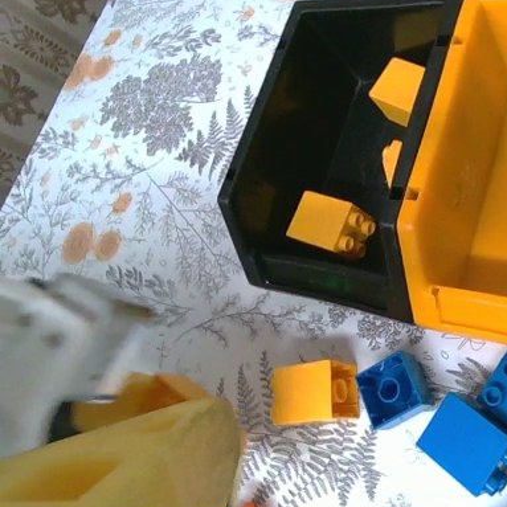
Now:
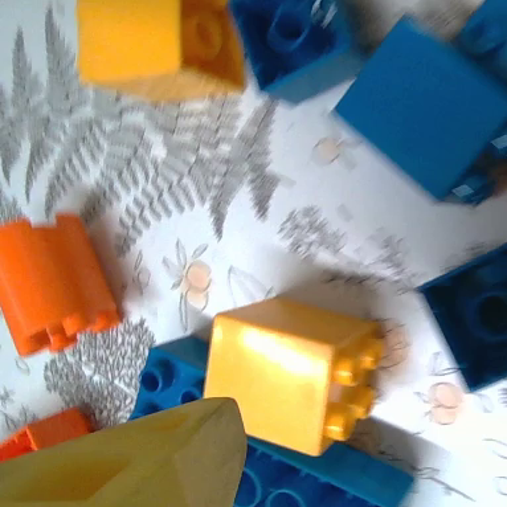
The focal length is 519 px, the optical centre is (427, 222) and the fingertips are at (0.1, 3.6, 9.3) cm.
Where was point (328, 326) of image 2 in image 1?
out of view
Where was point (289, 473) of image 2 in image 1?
out of view
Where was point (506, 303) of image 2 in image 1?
out of view
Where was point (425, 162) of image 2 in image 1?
[467, 474]
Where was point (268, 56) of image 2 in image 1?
[377, 407]
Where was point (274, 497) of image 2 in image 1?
out of view
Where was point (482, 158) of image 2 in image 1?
[498, 469]
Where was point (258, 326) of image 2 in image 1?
out of view
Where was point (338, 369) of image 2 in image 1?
out of view
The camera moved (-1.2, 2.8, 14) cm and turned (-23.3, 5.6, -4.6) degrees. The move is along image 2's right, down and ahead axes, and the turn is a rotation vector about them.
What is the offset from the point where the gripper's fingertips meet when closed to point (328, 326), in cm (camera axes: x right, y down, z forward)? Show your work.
Same point in image 1: out of view, so can't triangulate
Estimated depth ~ 15.6 cm
Right of the camera = (x - centre x) * depth / focal length = (328 - 427) * 15.6 / 519 = -3.0 cm
Down from the camera = (y - centre y) * depth / focal length = (326 - 222) * 15.6 / 519 = 3.1 cm
From the fingertips = (right, down, depth) - fingertips = (-3.0, 3.1, 15.6) - (0.1, 3.6, 9.3) = (-3.1, -0.5, 6.3) cm
Between the fingers? no
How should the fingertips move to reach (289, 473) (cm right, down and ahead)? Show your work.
Same point in image 1: out of view, so can't triangulate
Estimated depth ~ 15.8 cm
Right of the camera = (x - centre x) * depth / focal length = (289 - 427) * 15.8 / 519 = -4.2 cm
Down from the camera = (y - centre y) * depth / focal length = (473 - 222) * 15.8 / 519 = 7.6 cm
From the fingertips = (right, down, depth) - fingertips = (-4.2, 7.6, 15.8) - (0.1, 3.6, 9.3) = (-4.3, 4.0, 6.5) cm
Between the fingers? no
